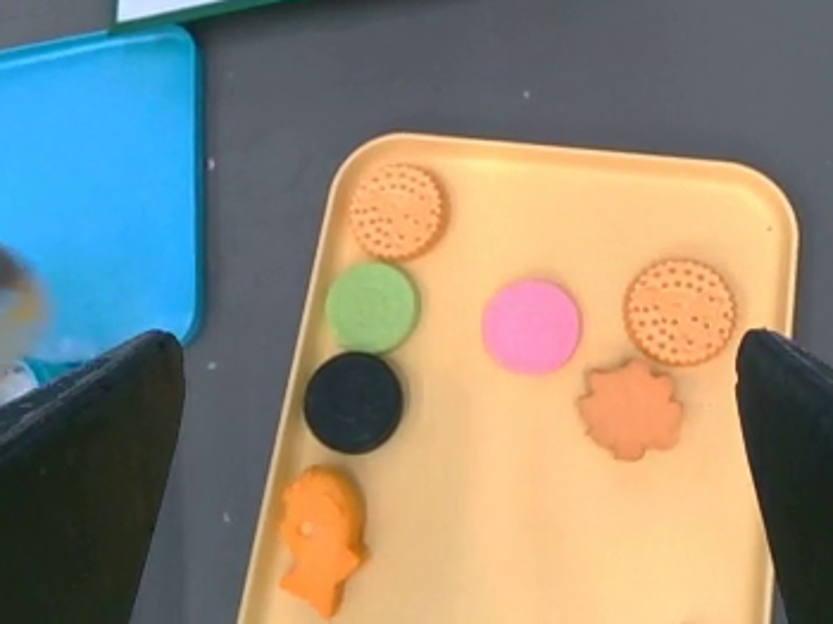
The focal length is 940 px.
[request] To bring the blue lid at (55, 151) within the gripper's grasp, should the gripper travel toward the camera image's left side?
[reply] yes
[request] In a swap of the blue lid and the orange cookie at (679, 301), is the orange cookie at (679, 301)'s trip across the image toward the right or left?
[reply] left
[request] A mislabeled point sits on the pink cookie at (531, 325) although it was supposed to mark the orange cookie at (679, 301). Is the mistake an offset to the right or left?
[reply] left
